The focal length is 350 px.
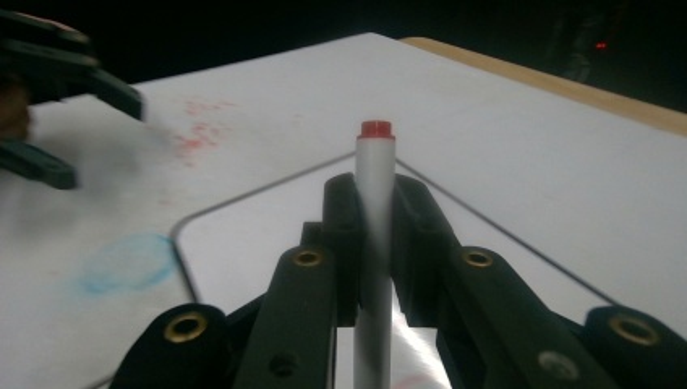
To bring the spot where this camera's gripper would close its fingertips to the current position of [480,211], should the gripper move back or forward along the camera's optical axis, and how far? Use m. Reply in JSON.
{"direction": "forward", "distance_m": 0.108}

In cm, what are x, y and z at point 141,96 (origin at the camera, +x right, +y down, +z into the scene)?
(-14.7, -7.2, 25.6)

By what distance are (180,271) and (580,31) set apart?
1.792 metres

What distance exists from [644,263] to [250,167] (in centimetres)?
25.1

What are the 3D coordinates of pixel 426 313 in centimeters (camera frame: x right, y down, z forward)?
(1.9, 2.7, 7.8)

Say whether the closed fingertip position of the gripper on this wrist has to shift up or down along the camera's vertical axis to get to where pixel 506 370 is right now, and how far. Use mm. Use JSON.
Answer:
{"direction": "down", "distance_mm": 18}

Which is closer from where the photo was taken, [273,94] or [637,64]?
[273,94]

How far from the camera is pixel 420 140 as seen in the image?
0.958ft

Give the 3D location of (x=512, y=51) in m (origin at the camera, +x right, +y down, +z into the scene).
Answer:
(0.678, -0.571, 1.397)

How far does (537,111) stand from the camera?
1.074 feet

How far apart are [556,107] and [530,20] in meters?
1.279

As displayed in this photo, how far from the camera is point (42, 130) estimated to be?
32.9 centimetres

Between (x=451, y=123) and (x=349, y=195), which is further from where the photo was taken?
(x=451, y=123)

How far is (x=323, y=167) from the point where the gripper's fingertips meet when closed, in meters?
0.156

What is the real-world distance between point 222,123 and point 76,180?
135 millimetres

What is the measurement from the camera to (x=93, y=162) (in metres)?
0.282

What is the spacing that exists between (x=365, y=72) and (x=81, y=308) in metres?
0.356

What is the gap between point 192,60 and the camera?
0.610m

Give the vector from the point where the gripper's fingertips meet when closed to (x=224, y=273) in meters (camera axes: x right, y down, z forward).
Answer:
(-0.071, 0.035, 0.073)

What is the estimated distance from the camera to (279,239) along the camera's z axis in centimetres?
20.4

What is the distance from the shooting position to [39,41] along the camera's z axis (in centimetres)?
24.0

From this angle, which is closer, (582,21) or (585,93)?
(585,93)

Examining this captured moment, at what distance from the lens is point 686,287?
0.568 ft

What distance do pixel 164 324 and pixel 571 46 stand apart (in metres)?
1.837

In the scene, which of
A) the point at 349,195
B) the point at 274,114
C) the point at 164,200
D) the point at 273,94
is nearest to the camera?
the point at 349,195

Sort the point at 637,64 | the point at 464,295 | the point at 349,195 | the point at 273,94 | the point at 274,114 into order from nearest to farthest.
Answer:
1. the point at 464,295
2. the point at 349,195
3. the point at 274,114
4. the point at 273,94
5. the point at 637,64

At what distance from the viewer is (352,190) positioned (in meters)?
0.094
